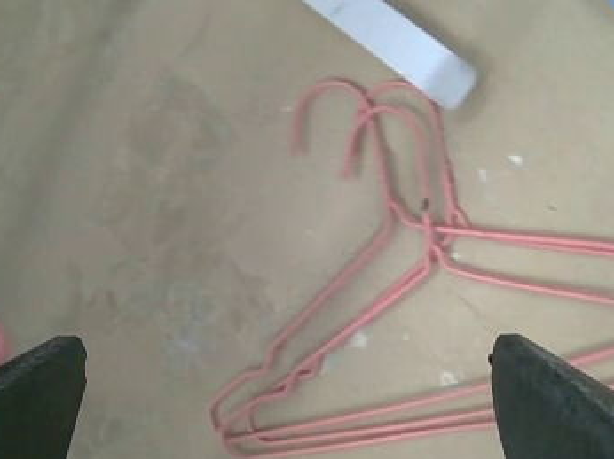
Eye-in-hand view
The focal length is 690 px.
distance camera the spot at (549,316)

approximately 0.417 m

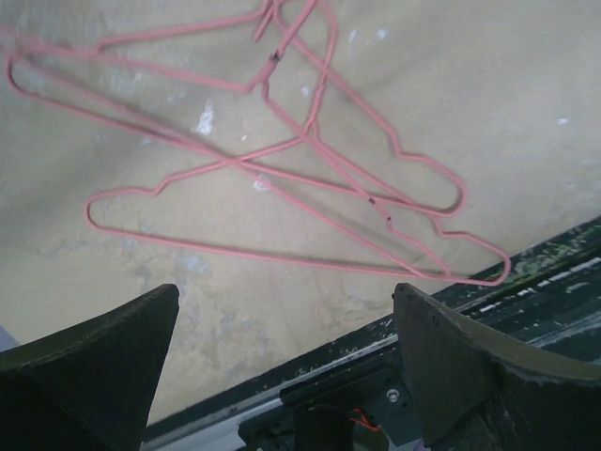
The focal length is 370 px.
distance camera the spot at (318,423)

approximately 0.379 m

